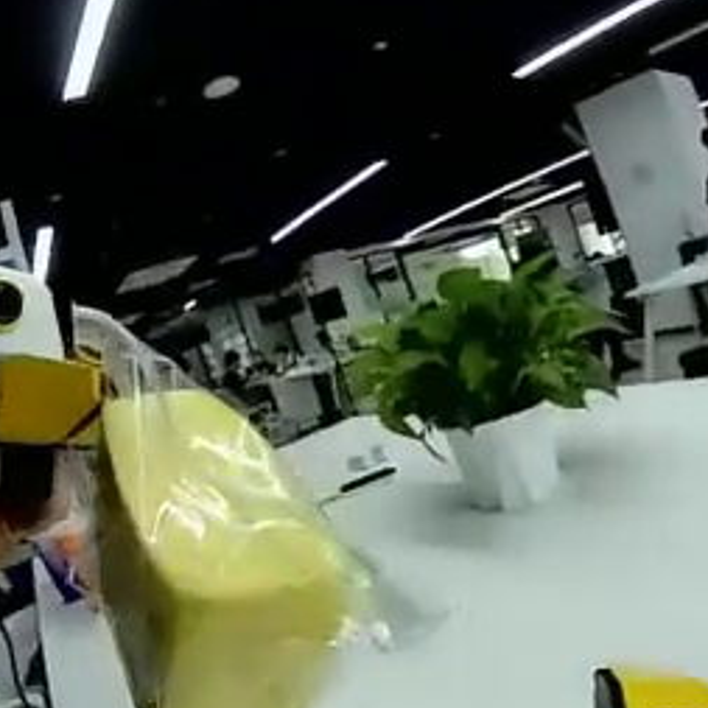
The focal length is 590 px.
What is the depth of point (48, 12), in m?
2.00
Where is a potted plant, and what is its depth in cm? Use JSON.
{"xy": [479, 362], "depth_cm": 67.1}
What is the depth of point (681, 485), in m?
0.59
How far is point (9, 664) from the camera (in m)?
1.12
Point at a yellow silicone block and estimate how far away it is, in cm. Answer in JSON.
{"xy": [244, 577], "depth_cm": 10.7}
